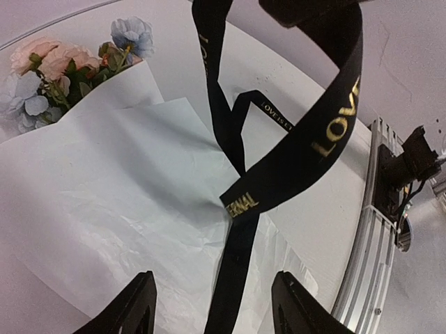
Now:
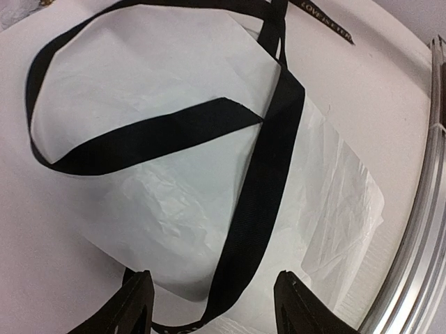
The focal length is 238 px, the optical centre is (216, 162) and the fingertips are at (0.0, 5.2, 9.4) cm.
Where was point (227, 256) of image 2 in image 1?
[208, 330]
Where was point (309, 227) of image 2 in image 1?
[263, 307]
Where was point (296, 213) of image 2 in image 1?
[254, 299]
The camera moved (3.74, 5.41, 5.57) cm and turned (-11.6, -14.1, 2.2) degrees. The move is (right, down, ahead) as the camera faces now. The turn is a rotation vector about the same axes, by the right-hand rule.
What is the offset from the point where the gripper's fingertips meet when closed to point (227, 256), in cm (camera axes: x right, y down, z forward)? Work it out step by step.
In image 1: (208, 330)
Lens distortion: noticeable, but triangulation still works here
Corrected for the turn = (208, 330) rotated by (11.6, 14.1, -2.2) degrees = (270, 268)
Disparity in x = 270 - 227 = 43 px
Pixels from centre = 270 - 216 = 54 px
Depth = (focal length × move right - pixels from centre × move ahead) / disparity = (238 × 3.74 - 54 × 5.57) / 43 = (890.12 - 300.78) / 43 = 589.34 / 43 = 13.7 cm
Right of the camera ≈ 0.7 cm
Down from the camera ≈ 5.7 cm
Offset = (right, down, depth) - fingertips = (0.7, 5.7, 13.7) - (0.0, 5.2, 9.4) = (0.7, 0.5, 4.3) cm
Between the fingers? no
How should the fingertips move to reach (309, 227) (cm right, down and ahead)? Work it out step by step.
In image 1: (263, 307)
Lens distortion: too large to triangulate
Depth ≈ 15.3 cm
Right of the camera ≈ 6.5 cm
Down from the camera ≈ 4.5 cm
Offset = (right, down, depth) - fingertips = (6.5, 4.5, 15.3) - (0.0, 5.2, 9.4) = (6.5, -0.7, 5.9) cm
Between the fingers? no
